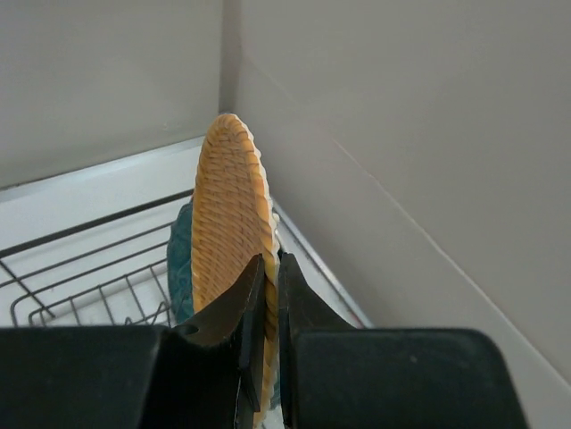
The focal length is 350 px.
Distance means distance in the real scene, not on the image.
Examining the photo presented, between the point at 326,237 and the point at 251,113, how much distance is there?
9.70 inches

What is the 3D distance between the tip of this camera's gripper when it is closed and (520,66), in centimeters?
24.4

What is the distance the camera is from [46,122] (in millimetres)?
468

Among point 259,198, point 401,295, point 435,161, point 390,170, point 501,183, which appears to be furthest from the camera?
point 401,295

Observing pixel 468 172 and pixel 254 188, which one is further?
pixel 468 172

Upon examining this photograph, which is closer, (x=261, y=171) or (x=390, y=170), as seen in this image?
(x=261, y=171)

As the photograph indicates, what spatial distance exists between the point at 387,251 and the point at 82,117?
0.458 m

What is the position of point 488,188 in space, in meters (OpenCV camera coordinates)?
(0.182, -0.026, 0.317)

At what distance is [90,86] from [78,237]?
202 mm

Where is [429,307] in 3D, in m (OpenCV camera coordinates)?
(0.173, 0.110, 0.425)

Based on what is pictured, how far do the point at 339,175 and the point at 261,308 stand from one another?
0.402 m

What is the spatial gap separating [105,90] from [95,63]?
0.042 m

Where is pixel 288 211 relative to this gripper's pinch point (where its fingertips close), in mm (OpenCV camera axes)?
(8, -29, 447)

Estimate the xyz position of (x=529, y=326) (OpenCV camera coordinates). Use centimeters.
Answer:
(23.2, 10.5, 33.4)

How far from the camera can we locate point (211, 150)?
0.690 ft

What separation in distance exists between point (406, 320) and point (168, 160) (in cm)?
43.2

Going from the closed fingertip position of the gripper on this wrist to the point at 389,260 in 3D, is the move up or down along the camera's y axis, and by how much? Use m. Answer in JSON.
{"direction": "down", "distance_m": 0.037}

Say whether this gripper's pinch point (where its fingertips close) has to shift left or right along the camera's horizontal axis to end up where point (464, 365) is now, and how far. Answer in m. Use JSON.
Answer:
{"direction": "right", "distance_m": 0.021}

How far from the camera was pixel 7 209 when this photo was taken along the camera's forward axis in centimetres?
45.8

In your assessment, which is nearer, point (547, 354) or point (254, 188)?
point (254, 188)

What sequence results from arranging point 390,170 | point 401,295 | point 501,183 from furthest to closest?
point 401,295 → point 390,170 → point 501,183

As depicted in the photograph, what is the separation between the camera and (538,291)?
1.031 feet

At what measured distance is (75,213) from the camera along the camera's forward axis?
0.476 metres

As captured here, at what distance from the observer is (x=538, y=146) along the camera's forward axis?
0.882 feet

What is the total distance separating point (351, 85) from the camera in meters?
0.400

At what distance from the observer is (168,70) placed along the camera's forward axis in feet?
1.707

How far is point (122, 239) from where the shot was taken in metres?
0.463
